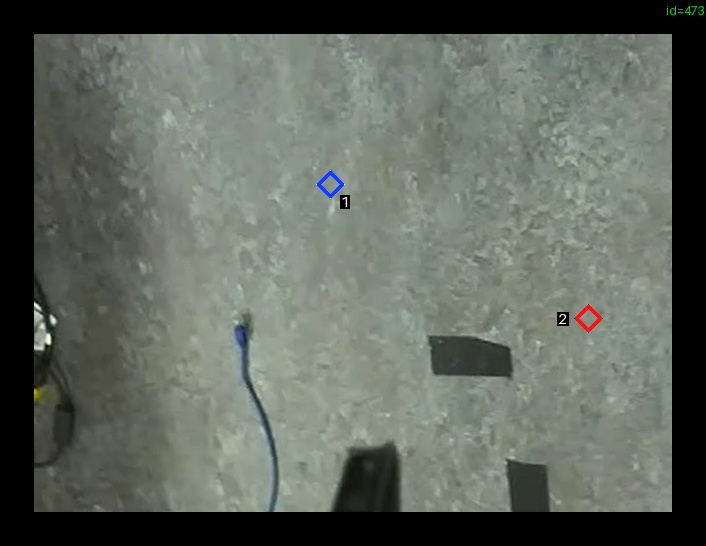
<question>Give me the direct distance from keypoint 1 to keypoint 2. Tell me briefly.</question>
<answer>They're about 13.1 inches apart.</answer>
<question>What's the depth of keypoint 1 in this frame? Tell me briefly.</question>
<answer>It's 45.8 inches away.</answer>
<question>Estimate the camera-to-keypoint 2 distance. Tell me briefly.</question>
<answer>Approximately 42.0 inches.</answer>
